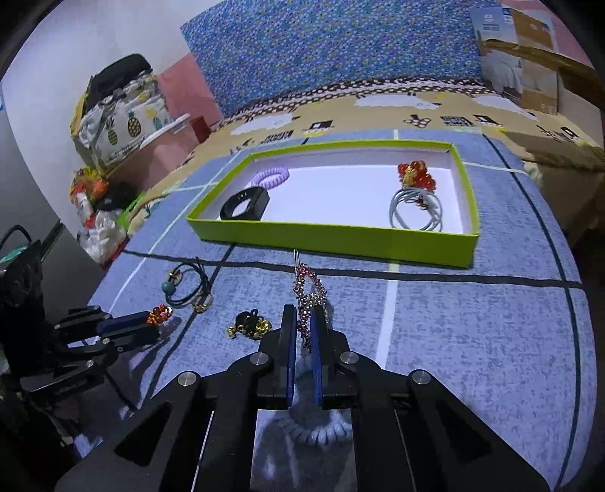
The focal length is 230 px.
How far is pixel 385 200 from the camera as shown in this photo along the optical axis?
211 mm

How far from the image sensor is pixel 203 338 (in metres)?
0.164

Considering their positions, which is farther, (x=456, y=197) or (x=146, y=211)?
(x=146, y=211)

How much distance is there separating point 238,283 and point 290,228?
64 mm

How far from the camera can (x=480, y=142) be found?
239 mm

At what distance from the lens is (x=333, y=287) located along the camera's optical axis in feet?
0.534

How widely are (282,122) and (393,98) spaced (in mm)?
471

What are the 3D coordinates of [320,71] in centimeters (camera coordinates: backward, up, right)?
(-101.2, 102.8, 11.1)

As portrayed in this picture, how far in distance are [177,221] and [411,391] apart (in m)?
0.356

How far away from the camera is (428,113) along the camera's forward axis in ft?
1.783

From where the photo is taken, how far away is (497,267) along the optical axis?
0.126 meters

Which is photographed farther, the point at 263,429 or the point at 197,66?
the point at 197,66

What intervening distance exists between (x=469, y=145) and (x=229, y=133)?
0.999 metres

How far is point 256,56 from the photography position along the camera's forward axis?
981 millimetres

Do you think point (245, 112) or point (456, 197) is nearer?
point (456, 197)

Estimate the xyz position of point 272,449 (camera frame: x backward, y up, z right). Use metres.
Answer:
(-0.097, -0.111, -0.016)

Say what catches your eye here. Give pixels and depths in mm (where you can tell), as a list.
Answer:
- beaded hairpin (308, 290)
- yellow cartoon-print blanket (378, 110): 649 mm

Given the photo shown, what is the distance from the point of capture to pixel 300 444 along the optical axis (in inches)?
3.81
